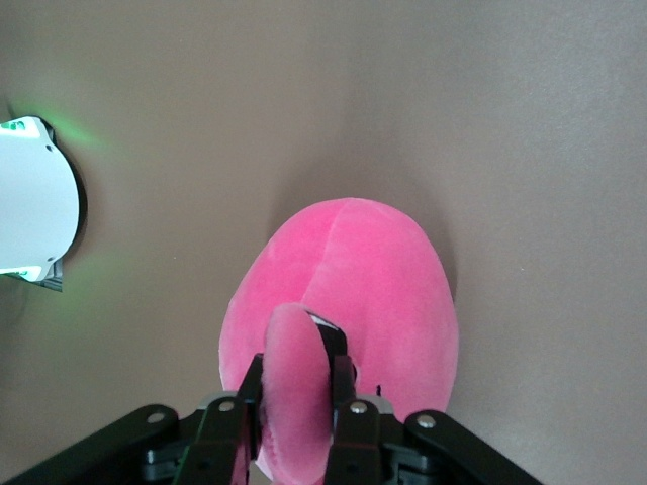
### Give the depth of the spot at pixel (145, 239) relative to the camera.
39.3 cm

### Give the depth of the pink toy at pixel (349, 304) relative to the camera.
18.8 cm

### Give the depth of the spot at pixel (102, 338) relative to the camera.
43.6 cm

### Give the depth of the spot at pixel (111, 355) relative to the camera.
43.4 cm

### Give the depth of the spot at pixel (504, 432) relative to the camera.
27.6 cm

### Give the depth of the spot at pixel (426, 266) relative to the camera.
22.8 cm

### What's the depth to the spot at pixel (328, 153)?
30.4 cm

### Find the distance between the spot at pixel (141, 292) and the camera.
40.4 cm

